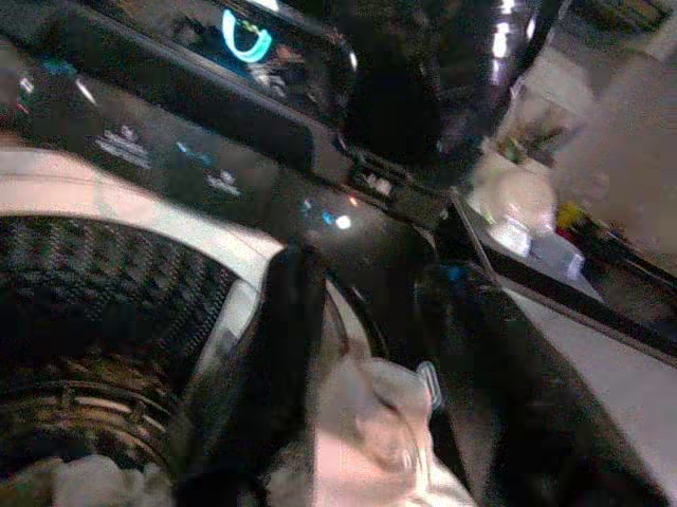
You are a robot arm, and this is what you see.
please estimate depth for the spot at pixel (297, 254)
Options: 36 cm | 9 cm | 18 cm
9 cm
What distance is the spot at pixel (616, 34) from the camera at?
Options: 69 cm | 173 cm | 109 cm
109 cm
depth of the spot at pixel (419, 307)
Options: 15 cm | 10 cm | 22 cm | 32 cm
10 cm
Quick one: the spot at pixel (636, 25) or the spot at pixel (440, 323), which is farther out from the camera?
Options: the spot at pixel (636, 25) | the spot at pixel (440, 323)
the spot at pixel (636, 25)
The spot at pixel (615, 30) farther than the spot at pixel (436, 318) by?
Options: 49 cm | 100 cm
100 cm
